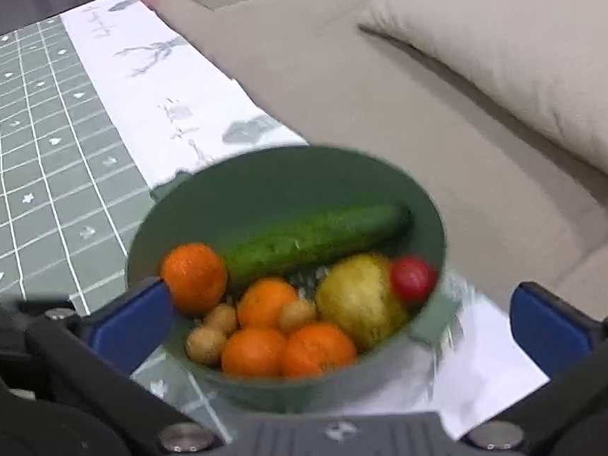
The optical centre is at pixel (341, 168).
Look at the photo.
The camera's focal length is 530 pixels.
in camera coordinates (x forward, y right, z down), what is the position of the cucumber? use cm. -> [34.5, -0.8, 5.0]
